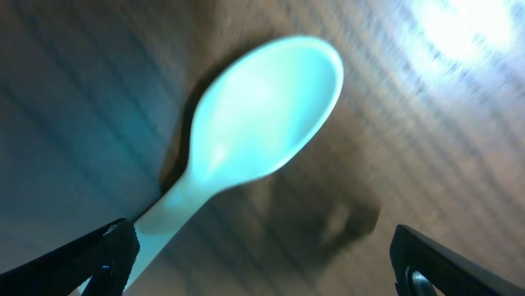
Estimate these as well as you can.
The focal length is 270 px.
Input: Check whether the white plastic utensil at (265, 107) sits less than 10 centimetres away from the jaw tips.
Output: Yes
